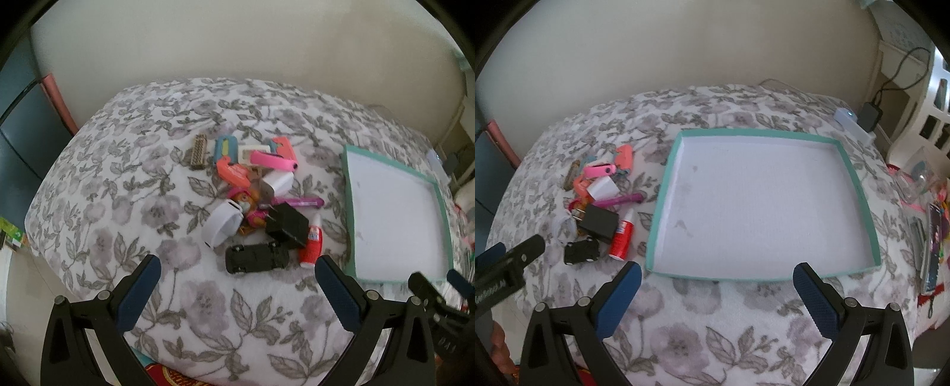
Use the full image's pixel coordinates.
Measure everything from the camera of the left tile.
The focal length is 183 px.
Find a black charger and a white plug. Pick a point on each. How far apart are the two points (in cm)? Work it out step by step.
Black charger: pixel (286, 225), depth ≈ 19.7 cm
White plug: pixel (276, 186), depth ≈ 22.9 cm
Difference across the image ≈ 4.8 cm
Depth difference = 22.9 − 19.7 = 3.2 cm
Distance = √(difference across the image² + depth difference²) = √(4.8² + 3.2²) = 5.8 cm
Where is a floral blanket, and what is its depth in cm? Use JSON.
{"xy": [119, 208], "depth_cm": 27.1}
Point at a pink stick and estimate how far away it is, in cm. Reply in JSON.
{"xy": [273, 162], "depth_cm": 22.6}
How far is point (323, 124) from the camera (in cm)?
34.5
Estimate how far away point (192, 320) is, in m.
0.187
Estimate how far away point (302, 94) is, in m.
0.417
